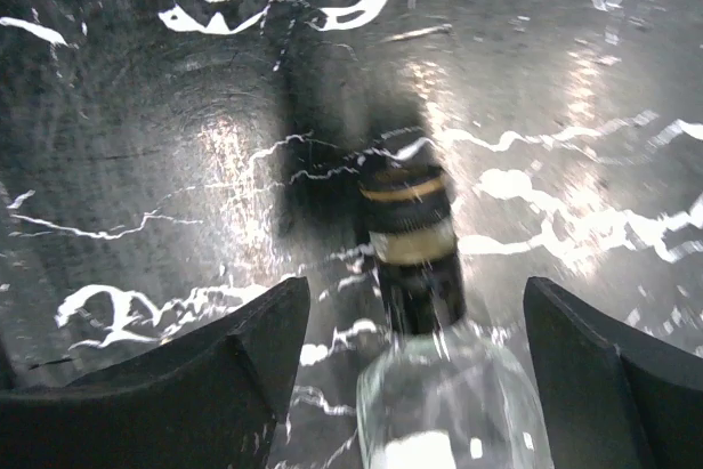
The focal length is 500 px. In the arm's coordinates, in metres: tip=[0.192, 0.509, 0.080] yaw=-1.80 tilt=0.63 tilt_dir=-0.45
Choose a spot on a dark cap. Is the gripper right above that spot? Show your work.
Dark cap: pixel (405, 191)
Spot straight below the gripper: (410, 273)
Gap right in the picture ≈ -0.002 m
Gap up in the picture ≈ 0.026 m
Picture right, in the arm's axes = (cos(yaw), sin(yaw)) = (cos(-1.80), sin(-1.80)) = (-0.227, -0.974)
Picture up, in the arm's axes = (-sin(yaw), cos(yaw)) = (0.974, -0.227)
Move = gap right × picture right + gap up × picture up = -0.002 × (-0.227, -0.974) + 0.026 × (0.974, -0.227) = (0.026, -0.004) m
Target = tip + move = (0.192, 0.509) + (0.026, -0.004) = (0.218, 0.505) m
Distance to move = √(0.026² + (-0.004)²) = 0.026 m
Lined up (within 0.02 m)? 0.026 ≥ 0.02, so no
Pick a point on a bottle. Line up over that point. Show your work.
Bottle: pixel (450, 410)
Spot straight below the gripper: (410, 273)
Gap right in the picture ≈ 0.024 m
Gap up in the picture ≈ -0.086 m
Picture right, in the arm's axes = (cos(yaw), sin(yaw)) = (cos(-1.80), sin(-1.80)) = (-0.227, -0.974)
Picture up, in the arm's axes = (-sin(yaw), cos(yaw)) = (0.974, -0.227)
Move = gap right × picture right + gap up × picture up = 0.024 × (-0.227, -0.974) + (-0.086) × (0.974, -0.227) = (-0.089, -0.004) m
Target = tip + move = (0.192, 0.509) + (-0.089, -0.004) = (0.103, 0.505) m
Distance to move = √((-0.089)² + (-0.004)²) = 0.089 m
Lined up before the move (within 0.02 m)? 0.089 ≥ 0.02, so no
